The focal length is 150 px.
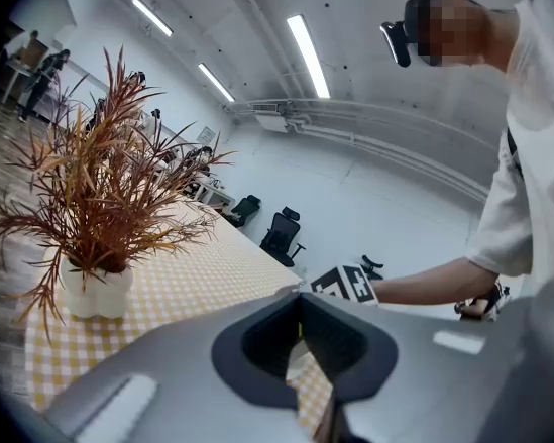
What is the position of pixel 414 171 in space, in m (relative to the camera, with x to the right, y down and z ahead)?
(2.353, -0.867, 1.935)

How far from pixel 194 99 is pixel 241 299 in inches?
202.12

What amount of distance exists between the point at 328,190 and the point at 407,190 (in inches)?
54.35

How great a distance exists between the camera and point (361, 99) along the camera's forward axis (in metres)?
2.043

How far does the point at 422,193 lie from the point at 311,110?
2.652m

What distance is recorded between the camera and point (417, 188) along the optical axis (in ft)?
6.136

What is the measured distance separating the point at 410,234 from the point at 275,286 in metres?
2.396

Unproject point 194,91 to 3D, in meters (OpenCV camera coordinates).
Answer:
(-2.374, -3.504, 3.149)

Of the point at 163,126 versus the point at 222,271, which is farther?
the point at 163,126

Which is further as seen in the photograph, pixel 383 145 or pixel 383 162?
pixel 383 162

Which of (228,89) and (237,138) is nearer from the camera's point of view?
(228,89)

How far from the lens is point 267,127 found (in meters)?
3.576

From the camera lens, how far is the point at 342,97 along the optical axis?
7.344 feet

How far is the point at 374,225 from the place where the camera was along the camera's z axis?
2.117 meters

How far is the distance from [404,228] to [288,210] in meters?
1.903

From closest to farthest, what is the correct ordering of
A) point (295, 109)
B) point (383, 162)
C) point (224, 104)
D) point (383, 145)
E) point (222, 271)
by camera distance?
point (222, 271), point (383, 145), point (383, 162), point (295, 109), point (224, 104)

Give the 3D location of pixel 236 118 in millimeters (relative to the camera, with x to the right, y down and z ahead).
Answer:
(-1411, -3389, 4420)

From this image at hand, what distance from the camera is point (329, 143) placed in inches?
113.02

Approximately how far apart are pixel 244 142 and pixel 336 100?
10.115 ft

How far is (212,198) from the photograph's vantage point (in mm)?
4142

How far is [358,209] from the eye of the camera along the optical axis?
2.297m

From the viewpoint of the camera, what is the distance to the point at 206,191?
172.91 inches

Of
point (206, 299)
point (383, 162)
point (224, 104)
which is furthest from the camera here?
point (224, 104)
